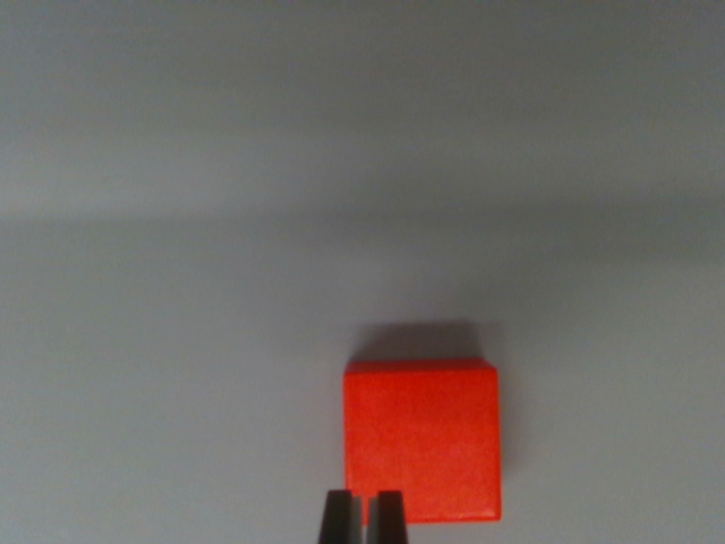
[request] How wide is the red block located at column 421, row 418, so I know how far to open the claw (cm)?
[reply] Somewhere near 4.4 cm.
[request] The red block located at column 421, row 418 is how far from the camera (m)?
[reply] That's 0.200 m.
